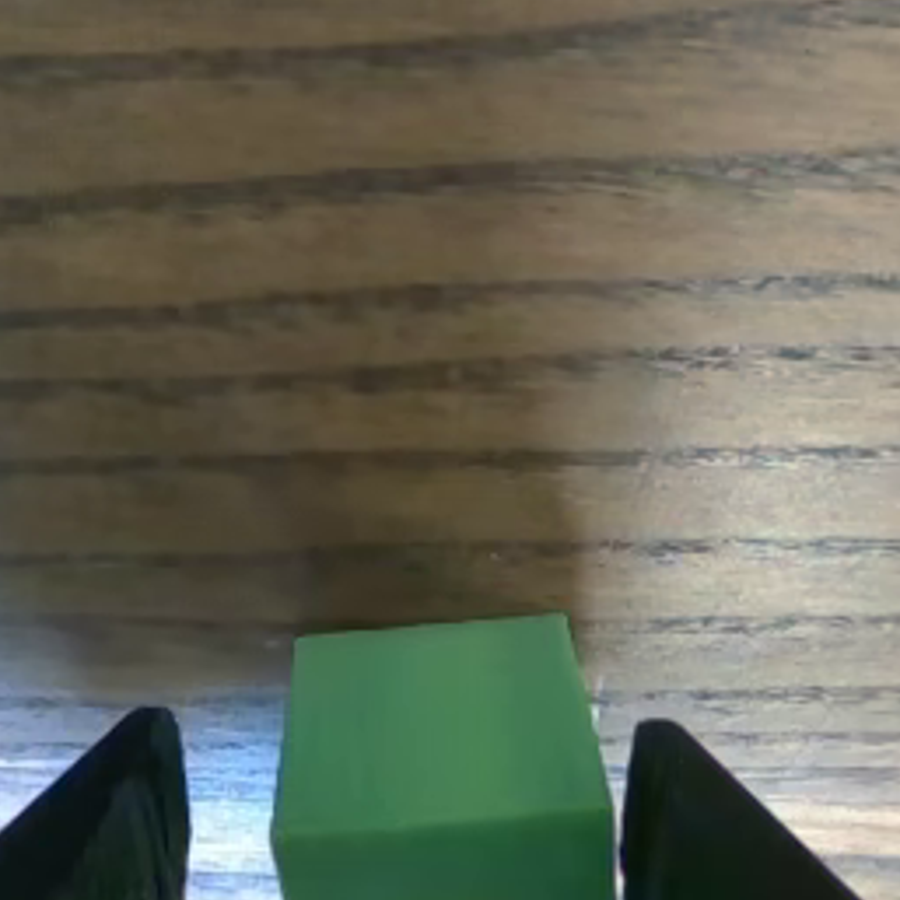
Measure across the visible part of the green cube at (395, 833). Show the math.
Physical size ≈ 2.5 cm
Edges: (274, 837), (610, 828)
Size in pixels = √((610 − 274)² + (837 − 828)²) = 336 px
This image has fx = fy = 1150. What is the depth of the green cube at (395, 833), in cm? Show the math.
Distance from the camera = focal length × physical size / size in pixels = 1150 × 2.5 / 336 = 8.6 cm
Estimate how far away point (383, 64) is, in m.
0.094
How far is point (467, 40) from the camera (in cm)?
9.3
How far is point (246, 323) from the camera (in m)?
0.102
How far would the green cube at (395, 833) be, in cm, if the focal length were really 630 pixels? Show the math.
Distance from the camera = focal length × physical size / size in pixels = 630 × 2.5 / 336 = 4.7 cm
